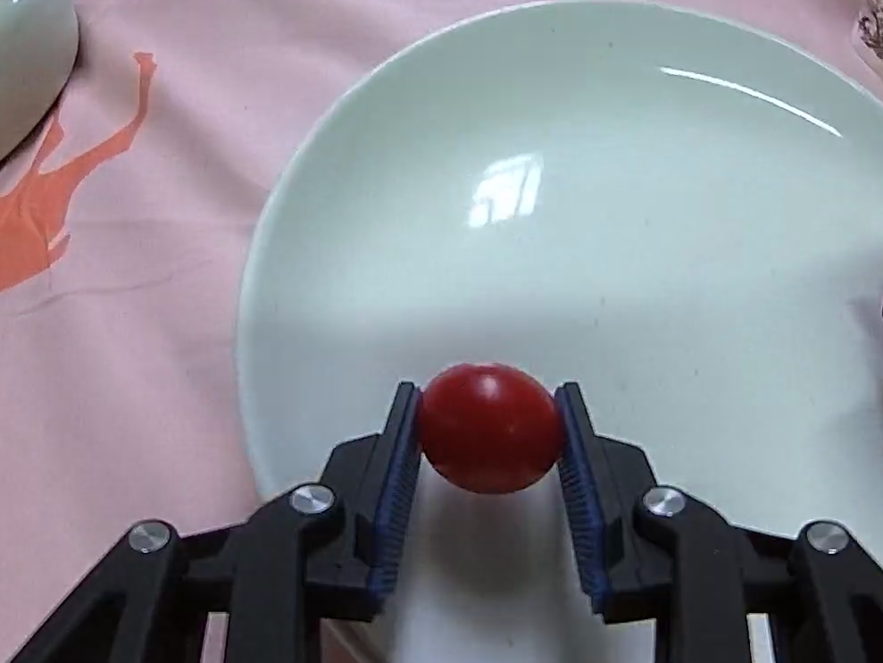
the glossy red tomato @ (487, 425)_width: 2.8 cm.
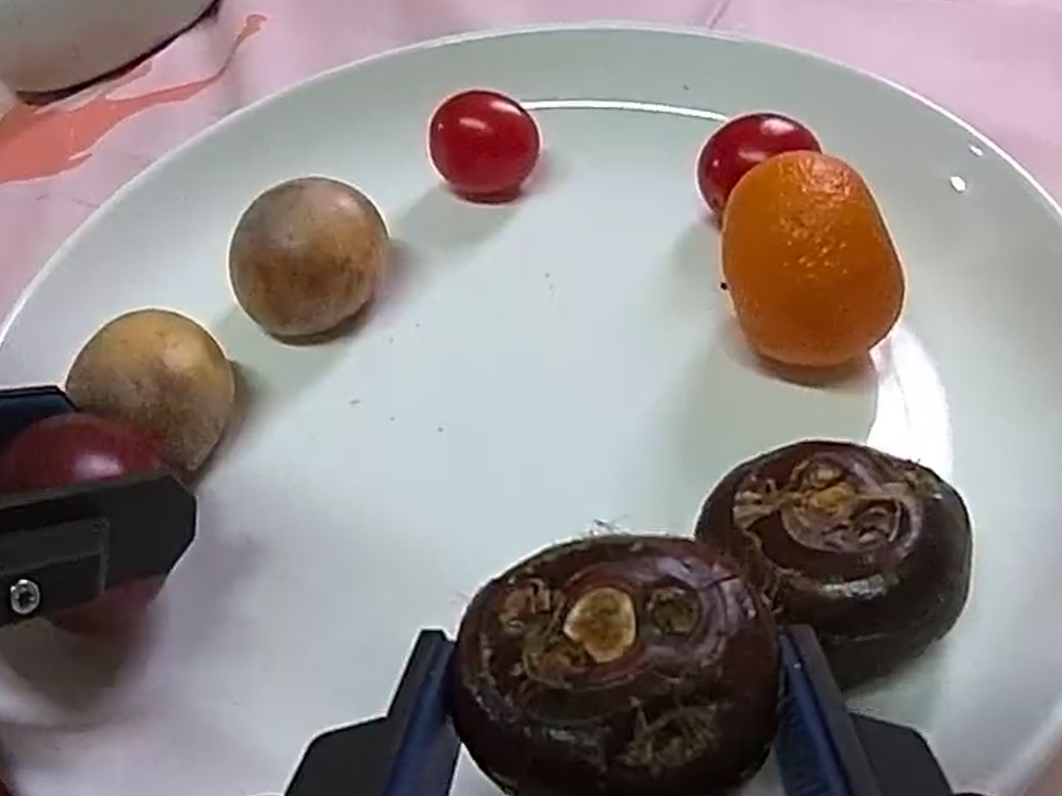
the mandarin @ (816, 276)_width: 3.5 cm.
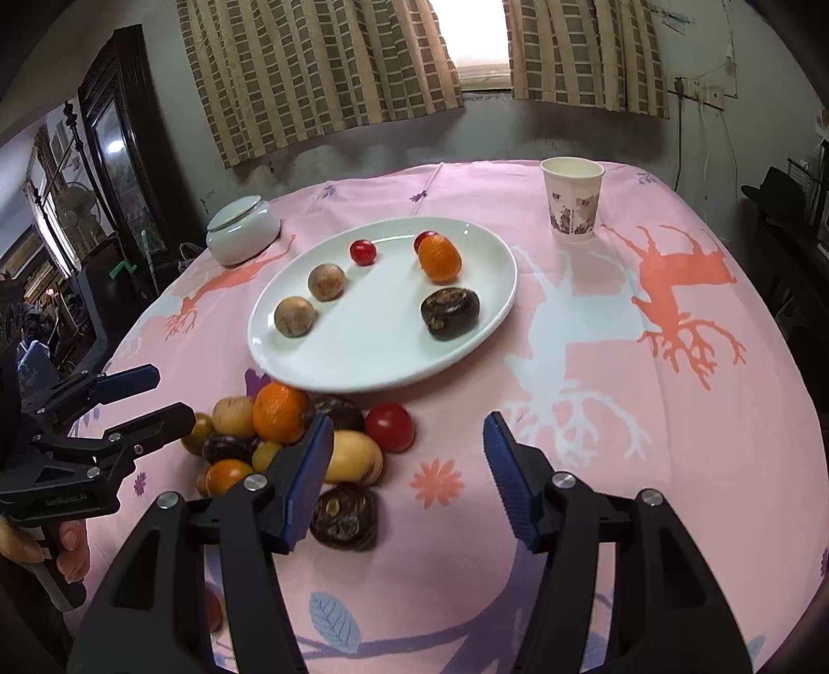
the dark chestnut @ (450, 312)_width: 4.5 cm.
